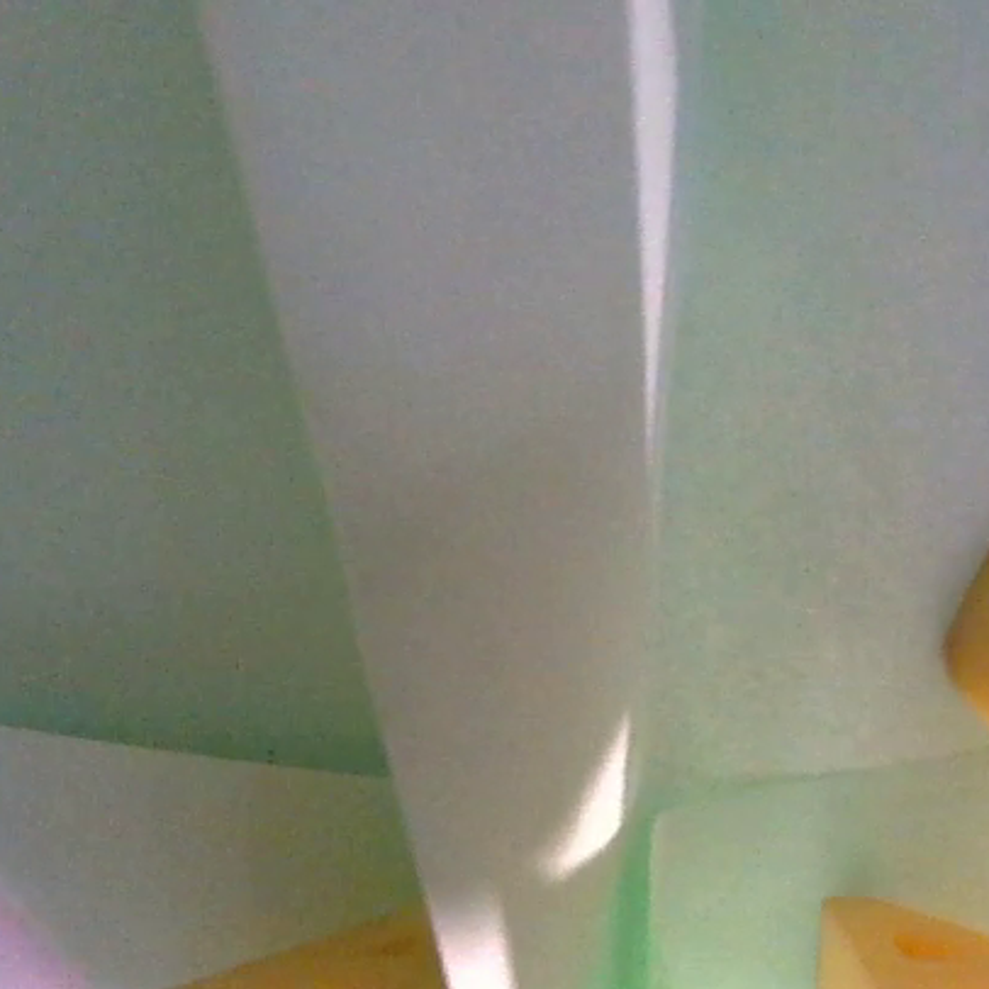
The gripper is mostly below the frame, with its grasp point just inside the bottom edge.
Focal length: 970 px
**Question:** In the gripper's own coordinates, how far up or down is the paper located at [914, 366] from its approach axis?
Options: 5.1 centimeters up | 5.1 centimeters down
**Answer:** 5.1 centimeters up

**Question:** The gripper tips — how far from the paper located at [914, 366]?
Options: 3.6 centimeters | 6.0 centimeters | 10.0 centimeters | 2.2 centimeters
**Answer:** 6.0 centimeters

